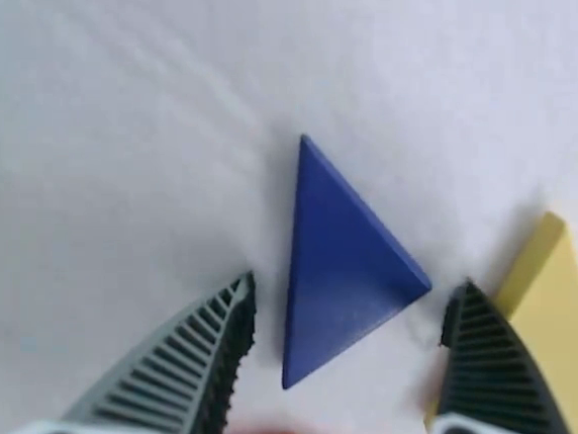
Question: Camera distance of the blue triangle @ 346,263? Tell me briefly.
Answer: The blue triangle @ 346,263 sits 0.112 metres from the camera.

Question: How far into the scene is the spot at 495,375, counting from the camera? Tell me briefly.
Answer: The depth of the spot at 495,375 is 0.090 metres.

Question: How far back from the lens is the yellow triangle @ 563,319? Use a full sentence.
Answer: The distance between the camera and the yellow triangle @ 563,319 comes out to 0.117 metres.

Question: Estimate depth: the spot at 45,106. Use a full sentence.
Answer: From where the picture was taken, the spot at 45,106 is about 0.104 metres away.

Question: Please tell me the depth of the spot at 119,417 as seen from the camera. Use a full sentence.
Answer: The spot at 119,417 lies at roughly 0.080 metres from the camera.

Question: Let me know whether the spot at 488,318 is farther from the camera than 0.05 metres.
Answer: yes

